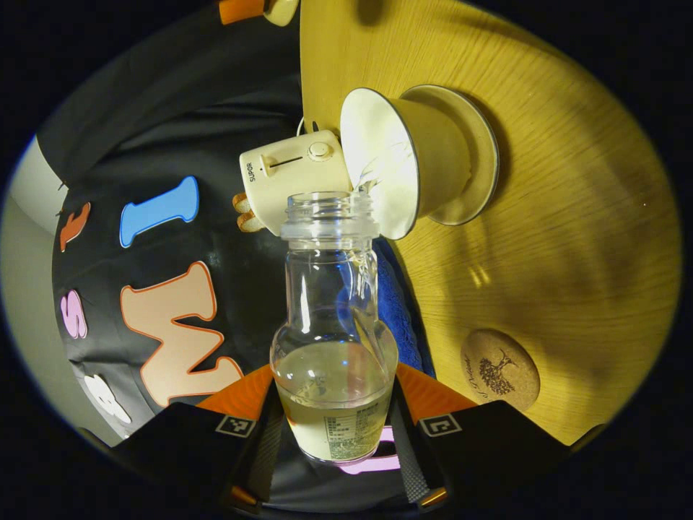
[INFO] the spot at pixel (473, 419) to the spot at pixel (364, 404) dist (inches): 2
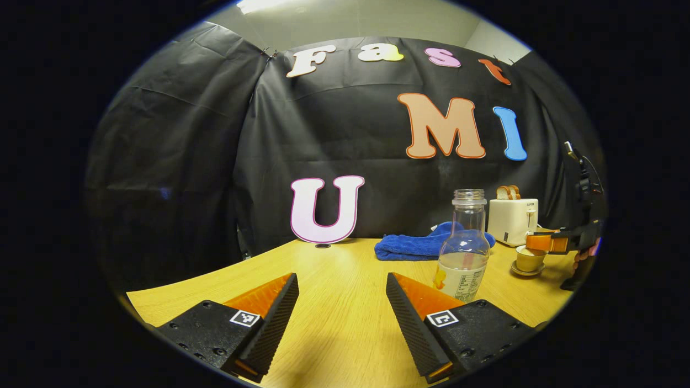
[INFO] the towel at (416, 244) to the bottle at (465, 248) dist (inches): 14
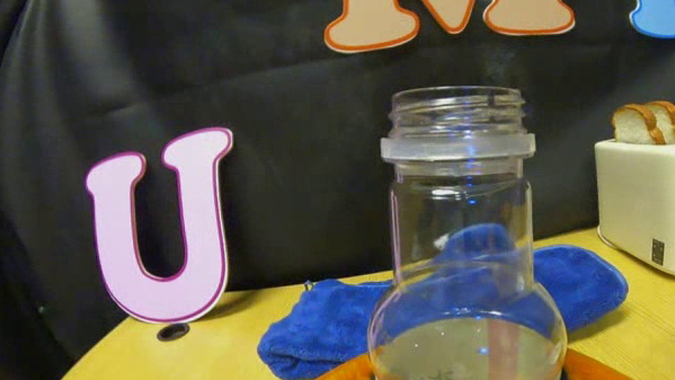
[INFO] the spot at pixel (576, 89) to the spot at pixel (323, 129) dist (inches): 15
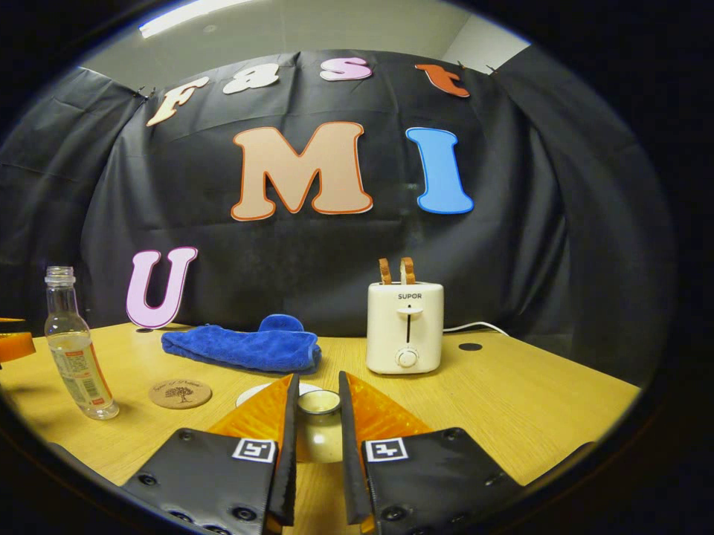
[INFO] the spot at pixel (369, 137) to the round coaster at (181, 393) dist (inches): 30
